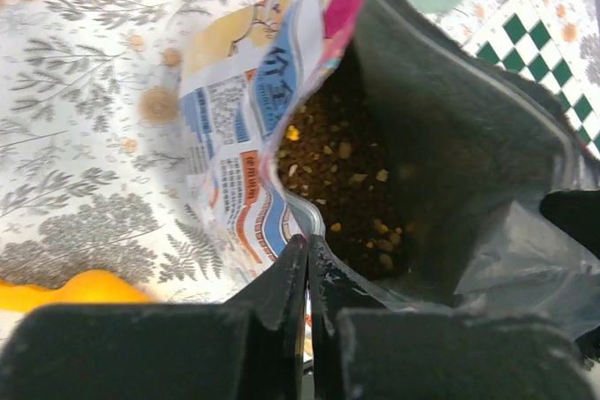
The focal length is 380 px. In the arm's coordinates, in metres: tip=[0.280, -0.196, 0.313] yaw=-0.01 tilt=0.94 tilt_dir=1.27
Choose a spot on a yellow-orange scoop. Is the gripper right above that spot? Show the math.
Yellow-orange scoop: pixel (96, 285)
Spot straight below the gripper: (214, 210)
Offset right in the image ≈ -0.112 m
Offset up in the image ≈ -0.068 m
Image right, in the arm's axes = (cos(yaw), sin(yaw)) = (cos(-0.01), sin(-0.01)) = (1.000, -0.010)
Image up, in the arm's axes = (-sin(yaw), cos(yaw)) = (0.010, 1.000)
Move = offset right × image right + offset up × image up = -0.112 × (1.000, -0.010) + (-0.068) × (0.010, 1.000) = (-0.113, -0.067) m
Target = tip + move = (0.280, -0.196) + (-0.113, -0.067) = (0.167, -0.263) m
Length of the move = √((-0.113)² + (-0.067)²) = 0.131 m
Lined up (within 0.02 m)? 0.131 ≥ 0.02, so no
